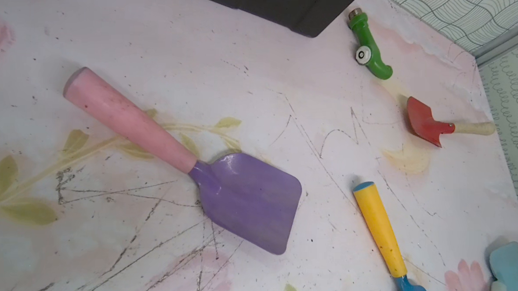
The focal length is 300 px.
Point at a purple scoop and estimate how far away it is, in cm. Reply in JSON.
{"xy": [251, 194], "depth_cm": 26.7}
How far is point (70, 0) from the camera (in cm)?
24.8
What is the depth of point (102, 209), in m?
0.21
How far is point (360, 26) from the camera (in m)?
0.44
